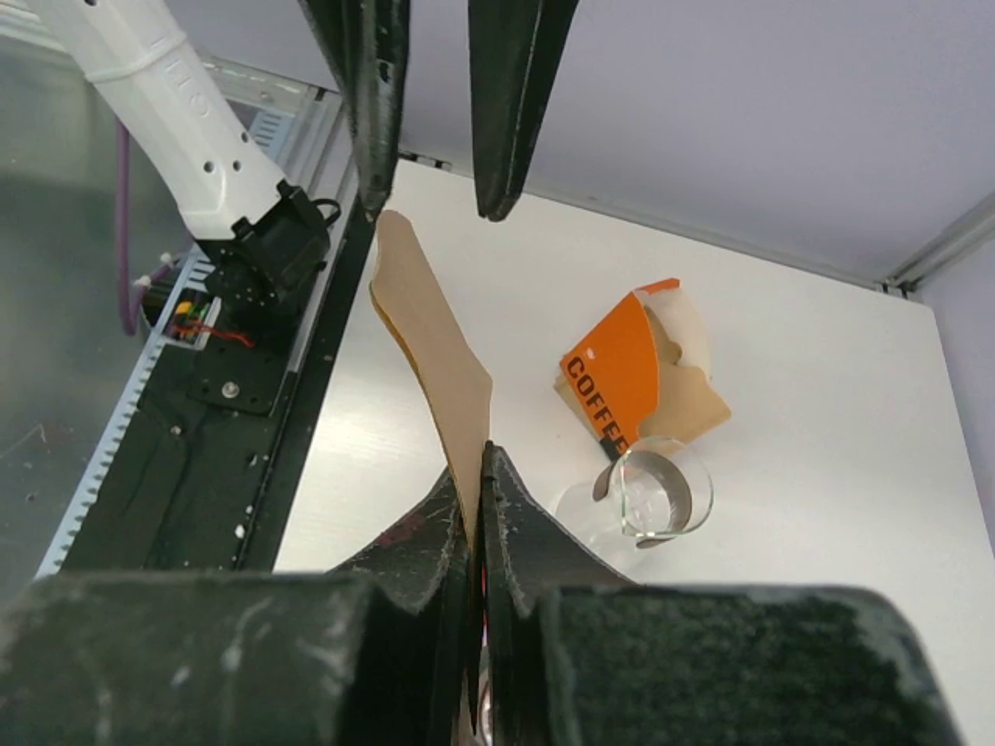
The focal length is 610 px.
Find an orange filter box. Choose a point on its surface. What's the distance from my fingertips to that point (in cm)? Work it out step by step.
Where the fingertips would meet: pixel (482, 461), depth ≈ 14.9 cm
Orange filter box: pixel (633, 381), depth ≈ 52.2 cm
Forward = object depth − fingertip depth = 52.2 − 14.9 = 37.3 cm
Right of the fingertips ≈ 12.0 cm
Down from the fingertips ≈ -1.7 cm
Straight-line distance = √(forward² + right² + down²) = √(37.3² + 12.0² + (-1.7)²) = 39.2 cm
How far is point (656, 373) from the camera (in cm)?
49.8
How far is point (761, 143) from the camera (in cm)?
69.2
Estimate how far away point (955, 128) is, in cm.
64.6
